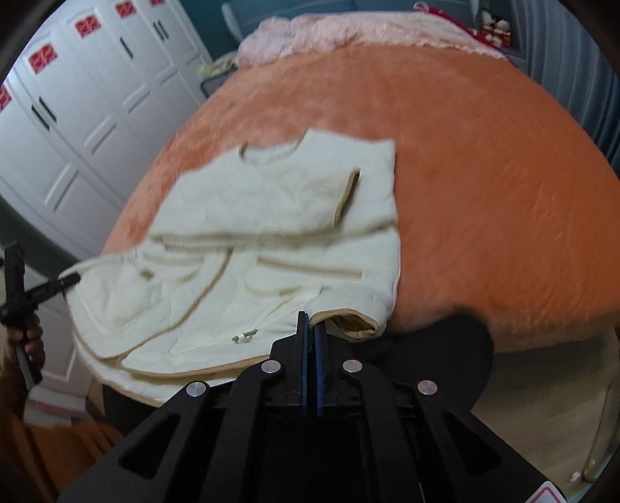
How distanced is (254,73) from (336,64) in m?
0.54

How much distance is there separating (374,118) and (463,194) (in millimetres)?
307

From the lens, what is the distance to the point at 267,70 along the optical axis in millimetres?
999

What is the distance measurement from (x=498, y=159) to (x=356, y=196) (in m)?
0.33

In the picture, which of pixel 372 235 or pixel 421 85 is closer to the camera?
pixel 372 235

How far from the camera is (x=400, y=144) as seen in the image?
0.43m

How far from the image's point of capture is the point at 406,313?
0.28 meters

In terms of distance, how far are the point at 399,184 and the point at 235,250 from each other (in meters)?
0.30

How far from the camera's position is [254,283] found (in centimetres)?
32.6

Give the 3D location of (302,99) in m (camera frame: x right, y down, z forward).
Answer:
(-0.028, -0.524, 0.656)

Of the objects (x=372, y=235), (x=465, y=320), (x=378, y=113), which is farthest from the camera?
(x=378, y=113)

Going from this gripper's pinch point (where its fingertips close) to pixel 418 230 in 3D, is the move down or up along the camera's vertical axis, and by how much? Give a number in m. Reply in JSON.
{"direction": "up", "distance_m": 0.080}

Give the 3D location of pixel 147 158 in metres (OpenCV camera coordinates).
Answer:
(-1.120, -0.694, 1.257)

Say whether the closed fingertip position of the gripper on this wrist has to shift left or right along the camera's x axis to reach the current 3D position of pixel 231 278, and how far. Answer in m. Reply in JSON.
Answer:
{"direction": "left", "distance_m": 0.120}

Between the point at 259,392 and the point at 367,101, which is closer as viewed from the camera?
the point at 259,392

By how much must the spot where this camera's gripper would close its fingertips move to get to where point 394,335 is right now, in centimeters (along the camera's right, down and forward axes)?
(10.5, 6.0, 15.3)

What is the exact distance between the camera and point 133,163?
3.760 ft

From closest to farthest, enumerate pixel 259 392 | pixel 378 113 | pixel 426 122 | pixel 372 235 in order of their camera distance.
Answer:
1. pixel 259 392
2. pixel 372 235
3. pixel 426 122
4. pixel 378 113

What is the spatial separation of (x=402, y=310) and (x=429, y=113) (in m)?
0.51

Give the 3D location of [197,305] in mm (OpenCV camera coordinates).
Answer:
(-169, 69, 325)

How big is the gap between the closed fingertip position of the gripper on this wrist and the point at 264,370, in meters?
0.06

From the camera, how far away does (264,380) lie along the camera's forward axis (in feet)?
0.24

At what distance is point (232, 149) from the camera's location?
54.9cm

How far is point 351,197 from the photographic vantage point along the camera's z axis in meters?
0.36

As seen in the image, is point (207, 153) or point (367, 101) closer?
point (367, 101)

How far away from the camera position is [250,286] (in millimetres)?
324

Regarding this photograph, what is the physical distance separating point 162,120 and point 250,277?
1758mm
